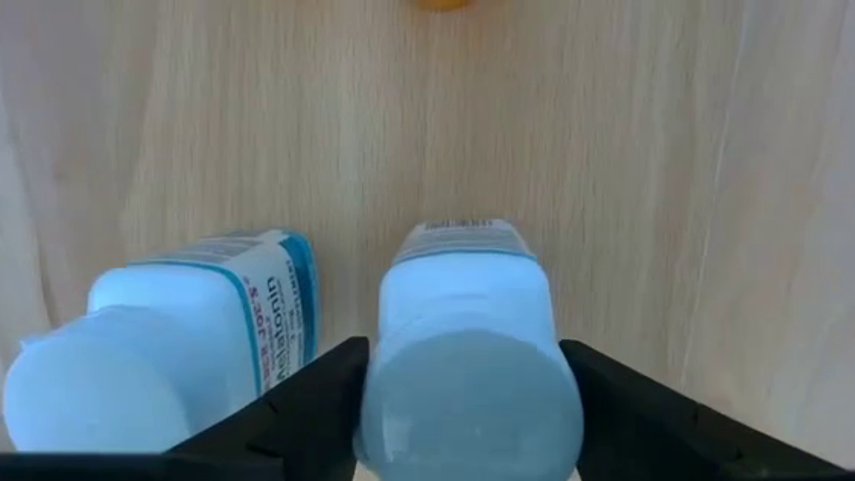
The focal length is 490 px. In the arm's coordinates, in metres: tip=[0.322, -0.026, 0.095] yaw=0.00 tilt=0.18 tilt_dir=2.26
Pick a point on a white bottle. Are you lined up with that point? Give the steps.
White bottle: at (469, 350)
Where the gripper would land: (465, 364)
Error right in the image ≈ 0.001 m
Error up in the image ≈ 0.013 m
Image right, in the arm's axes = (cos(yaw), sin(yaw)) = (cos(0.00), sin(0.00)) = (1.000, 0.000)
Image up, in the arm's axes = (-sin(yaw), cos(yaw)) = (0.000, 1.000)
Move = error right · image right + error up · image up = 0.001 · (1.000, 0.000) + 0.013 · (0.000, 1.000) = (0.001, 0.013) m
New position = tip + move = (0.322, -0.026) + (0.001, 0.013) = (0.323, -0.013) m
Length of the move = √(0.001² + 0.013²) = 0.013 m
Lined up (within 0.02 m)? 0.013 < 0.02, so yes
